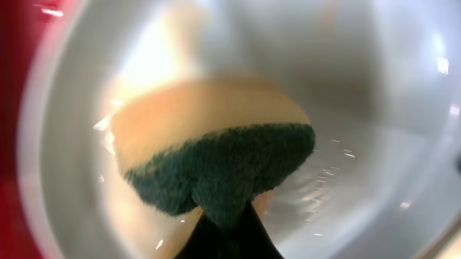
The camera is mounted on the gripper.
- claw alignment to the dark green sponge: Left: 0.006 meters / up: 0.022 meters
- the dark green sponge camera distance: 0.083 meters
